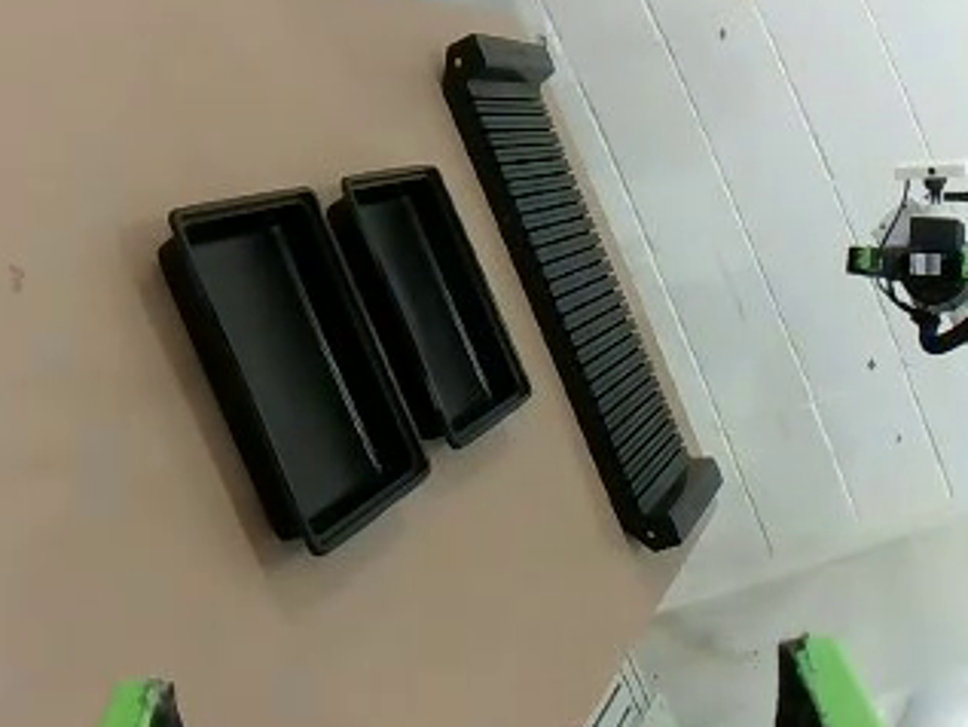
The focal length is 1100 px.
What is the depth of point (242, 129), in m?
0.664
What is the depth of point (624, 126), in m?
2.199
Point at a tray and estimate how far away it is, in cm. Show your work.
Location: (254, 273)
Edges: (226, 202), (362, 526)
Span in pixels = √((362 − 226)² + (526 − 202)²) = 351 px
Actual span ≈ 19.0 cm
Distance from the camera = focal length × actual span / span in pixels = 1100 × 19.0 / 351 = 59.5 cm
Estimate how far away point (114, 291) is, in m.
0.517
